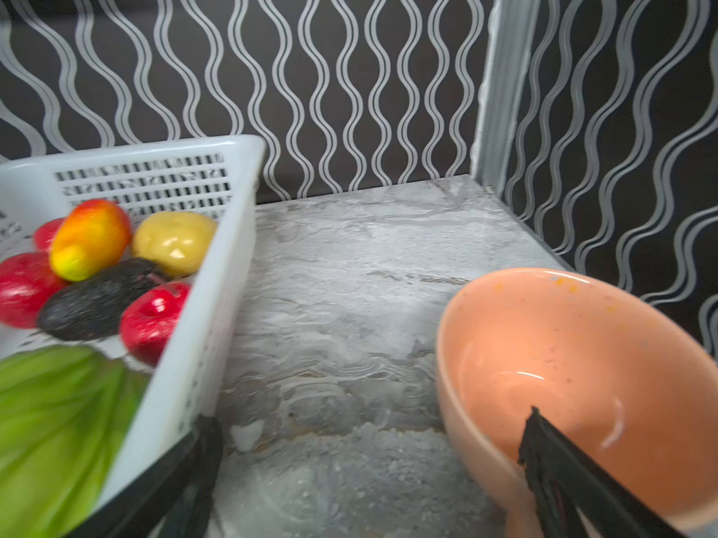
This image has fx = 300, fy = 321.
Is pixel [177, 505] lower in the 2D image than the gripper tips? Yes.
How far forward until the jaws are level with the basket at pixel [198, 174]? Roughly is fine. Around 27 centimeters.
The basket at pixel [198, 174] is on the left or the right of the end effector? Left.
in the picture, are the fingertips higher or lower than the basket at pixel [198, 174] Lower.
